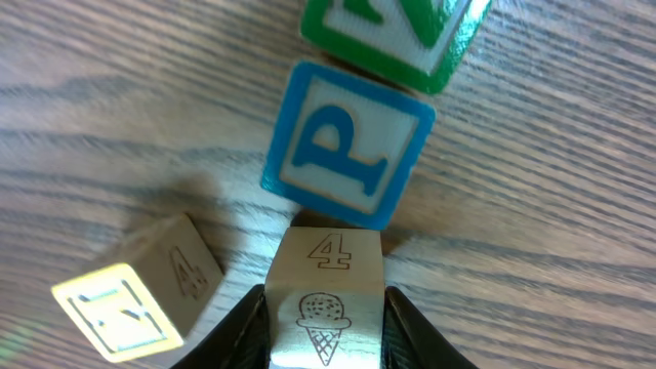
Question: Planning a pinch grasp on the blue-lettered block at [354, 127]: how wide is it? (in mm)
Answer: About 29 millimetres, judging by the image.

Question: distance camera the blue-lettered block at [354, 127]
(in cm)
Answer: Maybe 6.7 centimetres.

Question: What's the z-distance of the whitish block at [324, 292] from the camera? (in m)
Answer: That's 0.085 metres.

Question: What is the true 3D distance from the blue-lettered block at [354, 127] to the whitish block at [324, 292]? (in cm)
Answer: Close to 4.4 centimetres.

